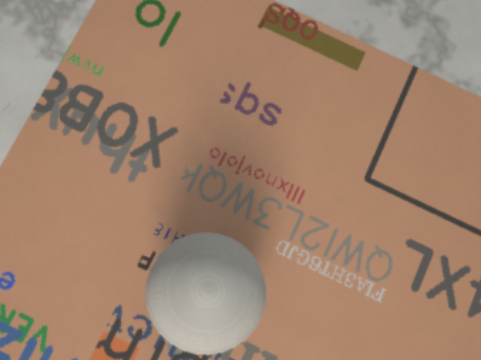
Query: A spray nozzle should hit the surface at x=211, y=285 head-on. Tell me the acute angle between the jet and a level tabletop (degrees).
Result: about 84 degrees
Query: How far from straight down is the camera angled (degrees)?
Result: about 14 degrees
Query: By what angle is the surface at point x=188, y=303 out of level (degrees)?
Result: about 21 degrees
